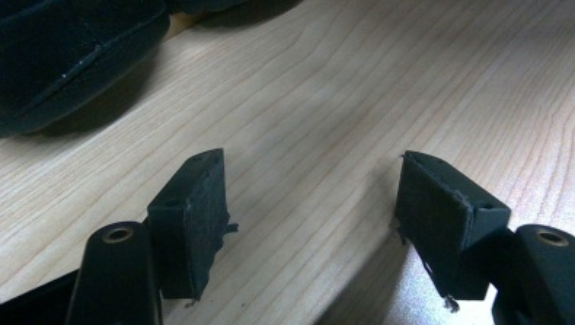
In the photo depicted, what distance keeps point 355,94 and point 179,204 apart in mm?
93

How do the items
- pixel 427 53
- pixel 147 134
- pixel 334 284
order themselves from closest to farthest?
pixel 334 284
pixel 147 134
pixel 427 53

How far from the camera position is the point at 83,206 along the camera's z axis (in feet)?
0.35

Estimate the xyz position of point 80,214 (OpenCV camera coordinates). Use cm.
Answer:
(-7.0, 1.8, 10.5)

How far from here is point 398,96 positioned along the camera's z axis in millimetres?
133

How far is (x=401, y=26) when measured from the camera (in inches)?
6.10

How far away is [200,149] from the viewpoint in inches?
4.68

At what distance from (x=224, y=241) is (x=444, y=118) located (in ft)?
0.32

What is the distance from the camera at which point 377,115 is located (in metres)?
0.13

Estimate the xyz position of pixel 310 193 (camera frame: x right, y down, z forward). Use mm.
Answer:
(8, 11, 111)

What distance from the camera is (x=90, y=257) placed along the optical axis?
0.186 ft

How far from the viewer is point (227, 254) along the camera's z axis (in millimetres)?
100

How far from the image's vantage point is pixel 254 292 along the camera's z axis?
0.310 feet

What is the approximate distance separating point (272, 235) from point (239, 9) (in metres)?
0.12

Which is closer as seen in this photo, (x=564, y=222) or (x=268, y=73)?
(x=564, y=222)

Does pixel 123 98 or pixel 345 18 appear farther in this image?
pixel 345 18

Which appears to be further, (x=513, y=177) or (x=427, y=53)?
(x=427, y=53)

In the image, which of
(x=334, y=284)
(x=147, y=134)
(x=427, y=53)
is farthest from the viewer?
(x=427, y=53)

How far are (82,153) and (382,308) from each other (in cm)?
11.8

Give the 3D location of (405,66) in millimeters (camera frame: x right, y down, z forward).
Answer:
(53, -43, 142)

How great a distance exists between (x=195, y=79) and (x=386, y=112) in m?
0.08

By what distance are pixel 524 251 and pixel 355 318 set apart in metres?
0.05

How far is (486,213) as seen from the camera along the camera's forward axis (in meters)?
0.07
